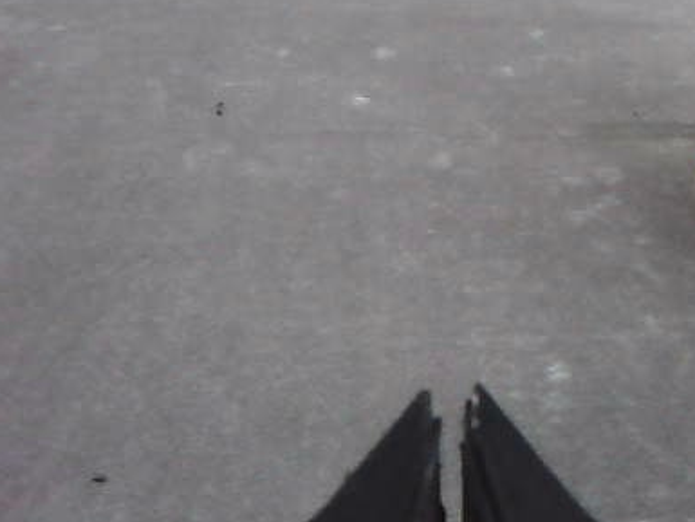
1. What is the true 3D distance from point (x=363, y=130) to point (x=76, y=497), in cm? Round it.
Straight line: 25 cm.
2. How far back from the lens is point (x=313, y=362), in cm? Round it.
I'd say 30 cm.
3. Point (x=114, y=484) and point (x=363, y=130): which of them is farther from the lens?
Point (x=363, y=130).
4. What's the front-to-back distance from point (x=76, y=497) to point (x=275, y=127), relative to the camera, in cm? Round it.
Roughly 19 cm.
